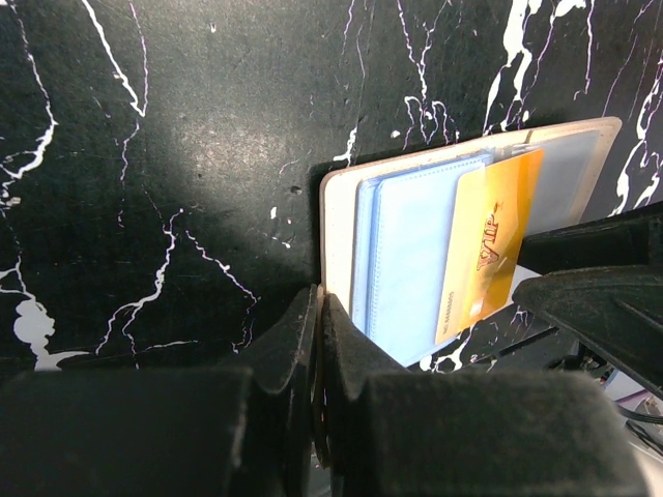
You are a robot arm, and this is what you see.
- Quick one: depth of the surface at (98,327), in m? Number only.
= 0.112
- Roughly how far is the surface at (438,313) from the surface at (651,180) in the actual scene, in m? Number only.
= 0.204
- What is the distance between the camera and the surface at (651,180), in m? Number only.
= 0.272
- Does the surface at (620,22) sit beyond the 0.3 m mark from the camera? Answer yes or no.
= No.
- Camera distance of the surface at (162,27), in m? Number only.
= 0.090
- Depth of the surface at (217,359) from the viewer, in m? Number only.
= 0.140
- From the camera's viewpoint, is the surface at (283,244) closer in than the surface at (438,313)? Answer yes or no.
= Yes.
